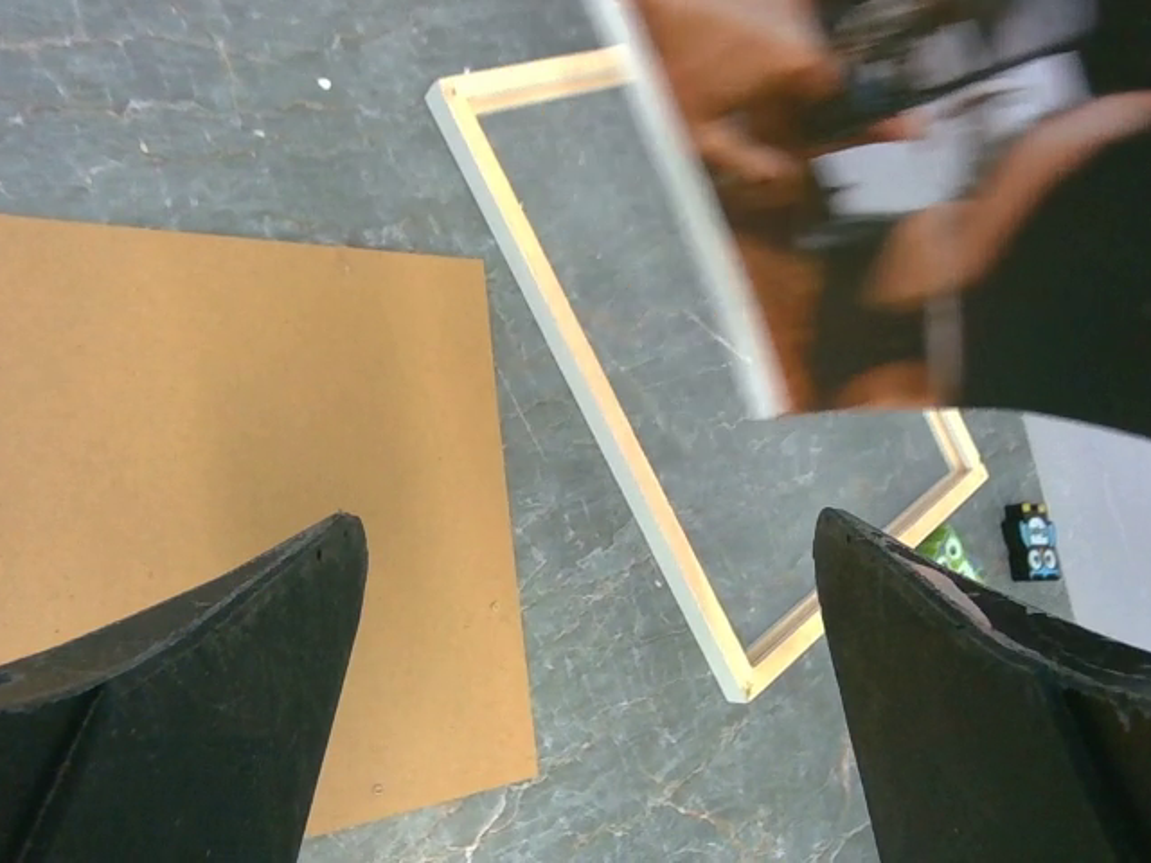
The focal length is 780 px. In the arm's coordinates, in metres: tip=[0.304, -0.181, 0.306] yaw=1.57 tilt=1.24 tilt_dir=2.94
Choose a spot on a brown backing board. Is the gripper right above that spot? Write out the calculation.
Brown backing board: at (121, 396)
Spot straight below the gripper: (301, 624)
Gap right in the image ≈ -0.093 m
Gap up in the image ≈ 0.103 m
Image right, in the arm's axes = (cos(yaw), sin(yaw)) = (cos(1.57), sin(1.57)) = (0.001, 1.000)
Image up, in the arm's axes = (-sin(yaw), cos(yaw)) = (-1.000, 0.001)
Move = gap right × image right + gap up × image up = -0.093 × (0.001, 1.000) + 0.103 × (-1.000, 0.001) = (-0.103, -0.093) m
Target = tip + move = (0.304, -0.181) + (-0.103, -0.093) = (0.201, -0.274) m
Distance to move = √((-0.103)² + (-0.093)²) = 0.139 m
Lined up (within 0.02 m)? 0.139 ≥ 0.02, so no
